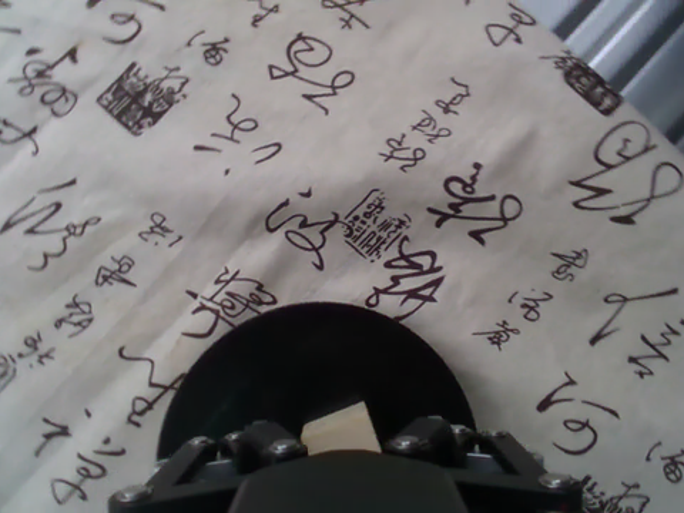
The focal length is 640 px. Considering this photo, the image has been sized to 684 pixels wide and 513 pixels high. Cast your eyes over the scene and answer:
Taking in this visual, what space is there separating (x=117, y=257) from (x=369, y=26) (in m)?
0.17

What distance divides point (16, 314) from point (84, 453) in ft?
0.25

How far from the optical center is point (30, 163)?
328 millimetres

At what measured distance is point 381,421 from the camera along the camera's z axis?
0.30 m

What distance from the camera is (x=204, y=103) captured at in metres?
0.33

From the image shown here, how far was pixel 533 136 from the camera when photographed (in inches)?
12.30

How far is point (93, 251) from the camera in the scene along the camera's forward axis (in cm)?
32.3

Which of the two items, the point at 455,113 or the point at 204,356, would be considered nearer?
the point at 204,356

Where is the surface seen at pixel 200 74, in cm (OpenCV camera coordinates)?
(-7.2, -9.2, 32.8)

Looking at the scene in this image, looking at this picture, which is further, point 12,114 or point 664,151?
point 12,114

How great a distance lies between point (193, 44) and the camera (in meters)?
0.33

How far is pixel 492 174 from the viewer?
0.31 m

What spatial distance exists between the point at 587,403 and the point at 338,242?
0.14 m

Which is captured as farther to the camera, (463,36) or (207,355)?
(463,36)

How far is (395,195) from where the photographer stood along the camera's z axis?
0.32m

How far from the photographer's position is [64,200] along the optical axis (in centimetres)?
32.5

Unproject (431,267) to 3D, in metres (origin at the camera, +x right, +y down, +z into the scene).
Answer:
(0.045, 0.005, 0.320)

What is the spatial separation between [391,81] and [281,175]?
0.239ft

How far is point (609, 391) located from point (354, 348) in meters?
0.13

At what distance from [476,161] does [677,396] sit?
0.494 feet

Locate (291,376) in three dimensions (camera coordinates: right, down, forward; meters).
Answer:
(-0.023, 0.056, 0.299)
